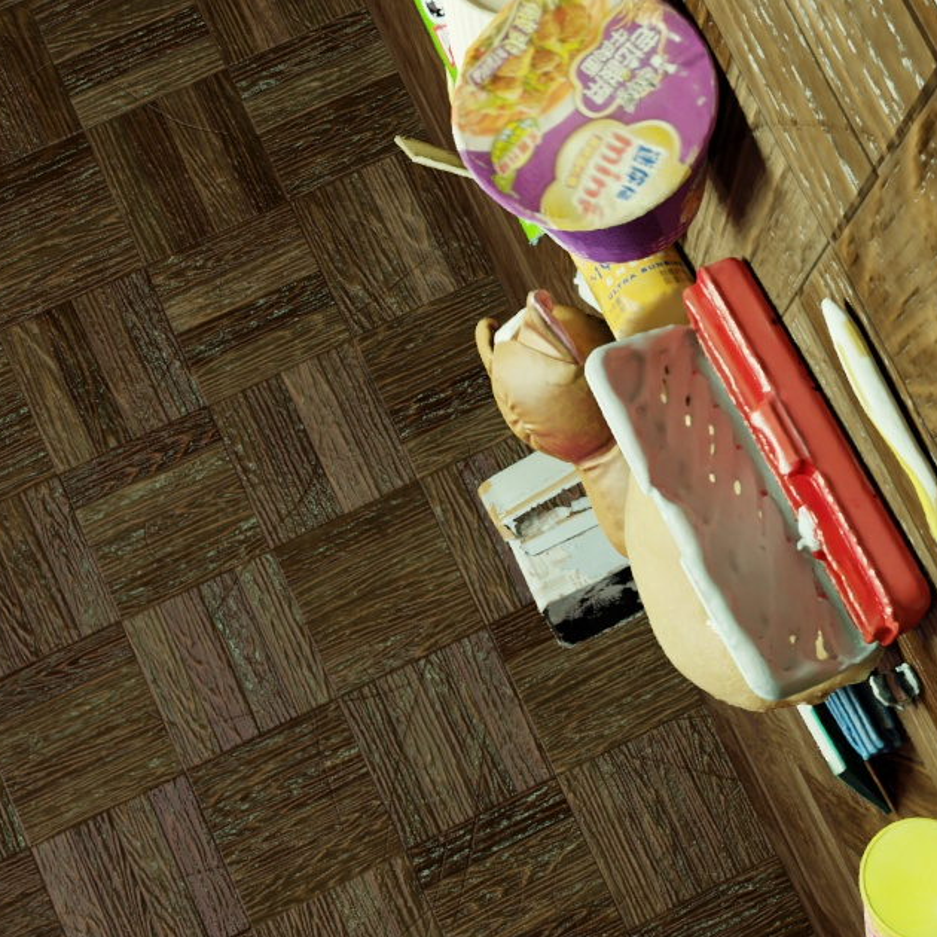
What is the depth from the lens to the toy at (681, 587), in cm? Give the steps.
Edges: (628, 459), (879, 658)
Physical size parallel to the image plane ≈ 18.0 cm
Size in pixels = sqrt((879 - 628)^2 + (658 - 459)^2) = 320 px
Focal length ≈ 1360 px
Distance = focal length * physical size / size in pixels = 1360 * 18.0 / 320 = 76.5 cm
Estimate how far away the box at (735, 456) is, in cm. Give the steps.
Edges: (637, 333), (838, 688)
Physical size parallel to the image plane ≈ 20.0 cm
Size in pixels = sqrt((838 - 637)^2 + (688 - 333)^2) = 408 px
Distance = focal length * physical size / size in pixels = 1360 * 20.0 / 408 = 66.7 cm
